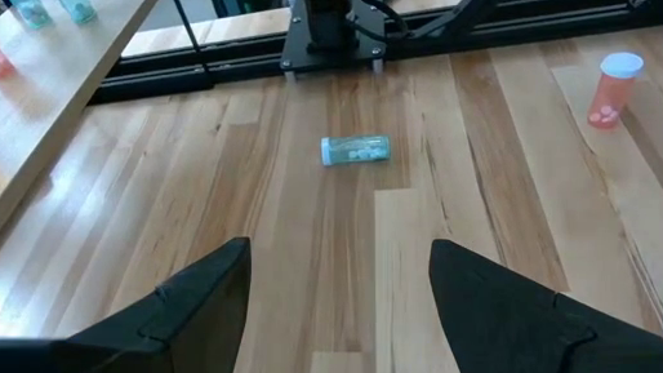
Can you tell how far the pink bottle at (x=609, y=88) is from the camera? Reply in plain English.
0.356 m from the camera.

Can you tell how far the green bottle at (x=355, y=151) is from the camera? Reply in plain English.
0.398 m from the camera.

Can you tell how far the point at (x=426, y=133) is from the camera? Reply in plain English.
0.417 m from the camera.

